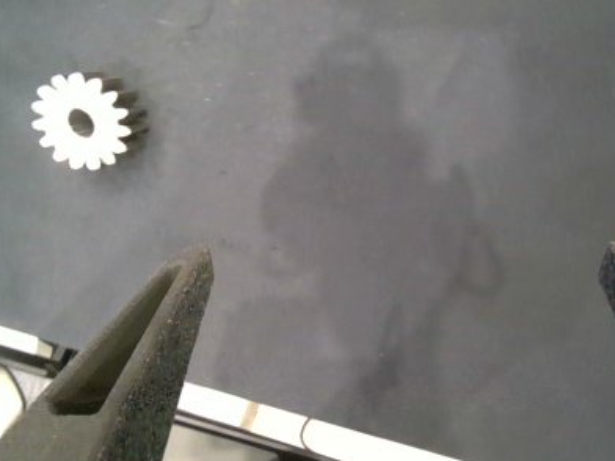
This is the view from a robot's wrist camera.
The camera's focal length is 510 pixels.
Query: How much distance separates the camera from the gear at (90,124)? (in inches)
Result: 11.1
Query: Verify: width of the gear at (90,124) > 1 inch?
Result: Yes
